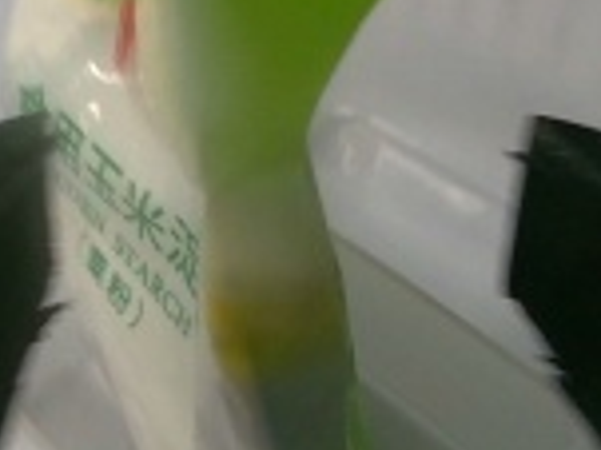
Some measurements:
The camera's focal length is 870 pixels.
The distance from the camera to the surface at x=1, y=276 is 81 mm.
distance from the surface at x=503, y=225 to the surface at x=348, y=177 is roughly 53 mm
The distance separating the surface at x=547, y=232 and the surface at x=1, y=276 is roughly 56 mm.
